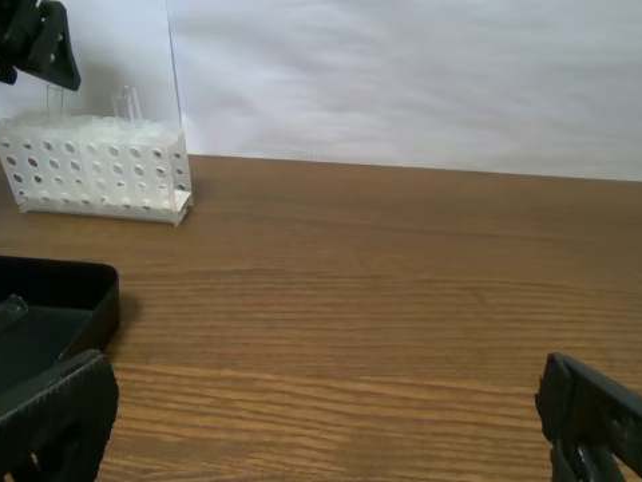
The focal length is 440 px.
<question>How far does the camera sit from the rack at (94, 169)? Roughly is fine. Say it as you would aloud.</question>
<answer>forty-four centimetres</answer>
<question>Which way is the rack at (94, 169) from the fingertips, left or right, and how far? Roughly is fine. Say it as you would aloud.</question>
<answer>twenty-four centimetres to the left</answer>
